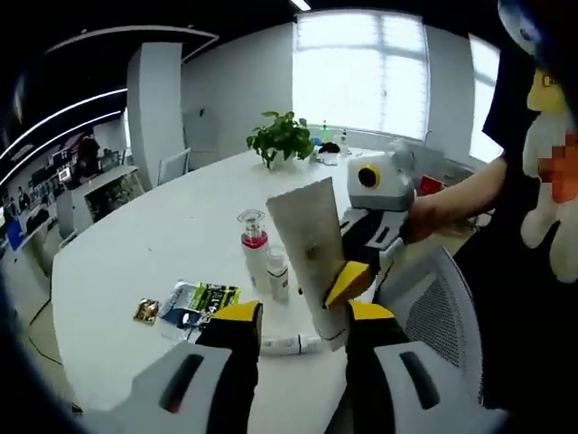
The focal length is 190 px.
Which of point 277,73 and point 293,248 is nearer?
point 293,248

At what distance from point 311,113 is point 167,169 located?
6.401ft

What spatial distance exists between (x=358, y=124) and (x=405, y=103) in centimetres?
68.9

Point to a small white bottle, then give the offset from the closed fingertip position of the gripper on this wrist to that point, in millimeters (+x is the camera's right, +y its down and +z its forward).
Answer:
(278, 270), offset (-22, 37, 175)

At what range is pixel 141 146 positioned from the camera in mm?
1950

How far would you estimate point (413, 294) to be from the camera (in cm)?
27.4

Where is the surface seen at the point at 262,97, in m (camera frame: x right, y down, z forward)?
(-0.458, -1.742, 2.379)

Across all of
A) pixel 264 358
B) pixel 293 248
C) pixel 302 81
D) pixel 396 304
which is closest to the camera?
pixel 293 248

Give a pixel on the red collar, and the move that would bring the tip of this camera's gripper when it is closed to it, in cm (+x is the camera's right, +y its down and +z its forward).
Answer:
(253, 242), offset (-6.3, -0.8, 18.2)

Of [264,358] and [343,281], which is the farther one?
[264,358]

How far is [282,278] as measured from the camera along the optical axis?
310 mm

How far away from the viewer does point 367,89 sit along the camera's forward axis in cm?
185.0

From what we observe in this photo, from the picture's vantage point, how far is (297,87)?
2.168 metres

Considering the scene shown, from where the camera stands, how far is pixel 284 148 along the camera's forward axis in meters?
0.971

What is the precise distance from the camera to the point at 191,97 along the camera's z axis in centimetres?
272.5

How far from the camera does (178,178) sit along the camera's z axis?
107.3cm

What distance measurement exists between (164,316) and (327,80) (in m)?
2.679

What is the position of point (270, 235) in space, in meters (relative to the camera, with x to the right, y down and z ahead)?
(-0.066, 0.054, 0.540)

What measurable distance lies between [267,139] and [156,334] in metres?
1.010

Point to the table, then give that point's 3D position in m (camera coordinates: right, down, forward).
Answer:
(145,254), at (-0.447, 0.115, 0.442)
